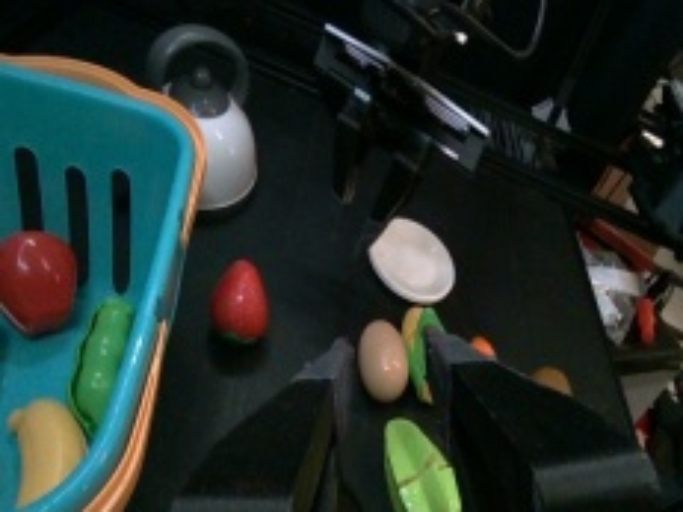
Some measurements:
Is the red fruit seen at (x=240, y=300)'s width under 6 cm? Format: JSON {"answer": true}
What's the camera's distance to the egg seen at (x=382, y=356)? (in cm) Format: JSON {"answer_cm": 38.9}
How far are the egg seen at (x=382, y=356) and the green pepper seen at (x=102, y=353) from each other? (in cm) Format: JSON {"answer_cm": 20.6}
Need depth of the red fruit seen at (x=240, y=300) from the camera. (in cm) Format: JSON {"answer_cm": 36.4}
